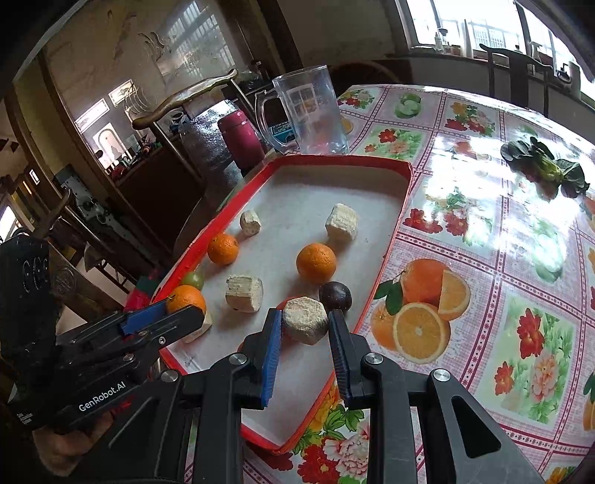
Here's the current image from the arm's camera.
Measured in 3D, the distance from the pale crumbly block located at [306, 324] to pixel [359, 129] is 0.377 m.
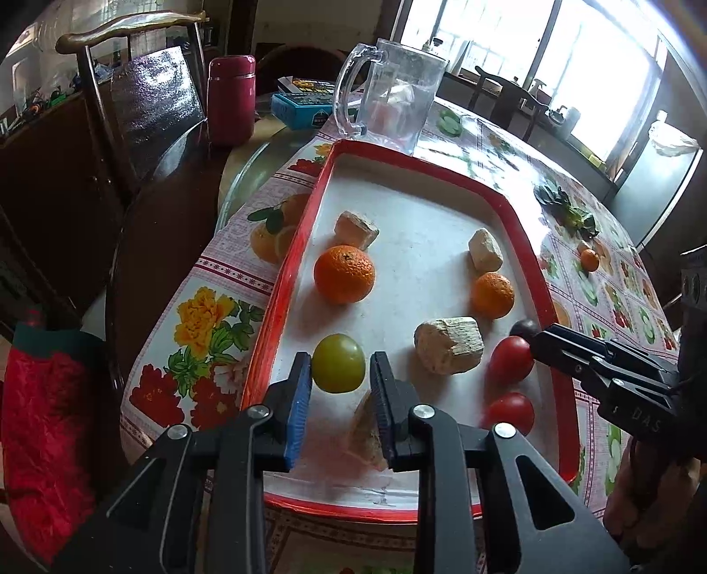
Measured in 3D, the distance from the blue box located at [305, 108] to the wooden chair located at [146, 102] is 0.356 m.
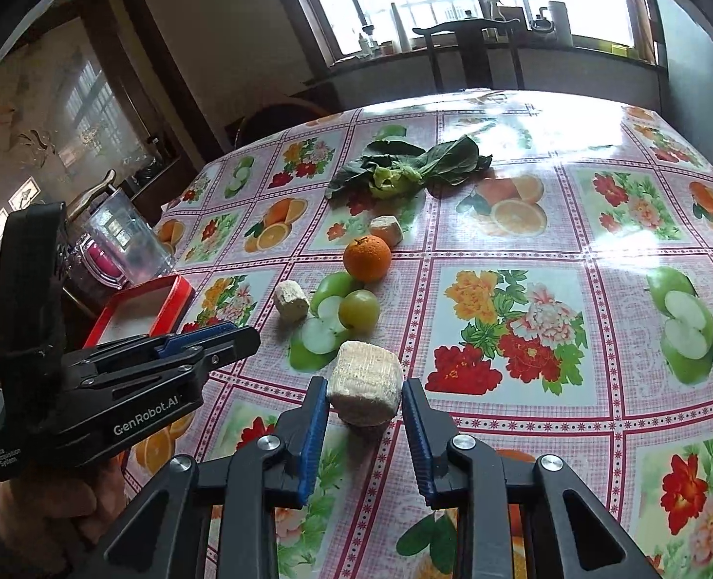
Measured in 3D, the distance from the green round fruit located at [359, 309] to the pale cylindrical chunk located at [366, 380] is 0.072 m.
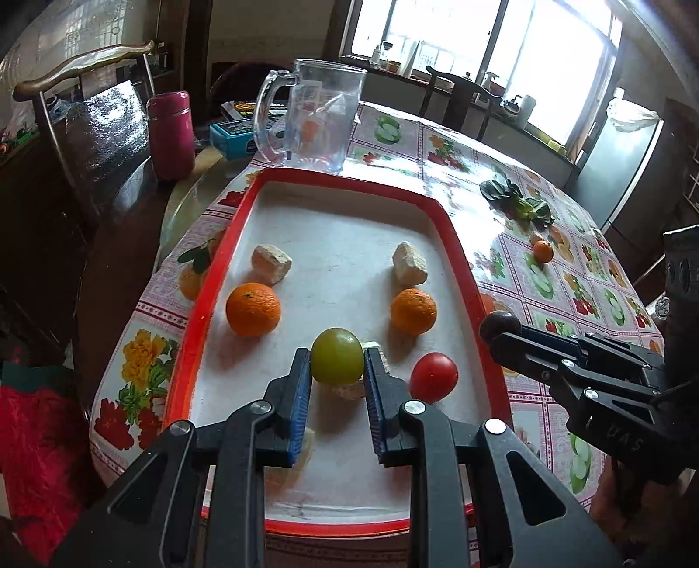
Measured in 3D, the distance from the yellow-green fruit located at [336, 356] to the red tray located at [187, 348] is 0.087 m.
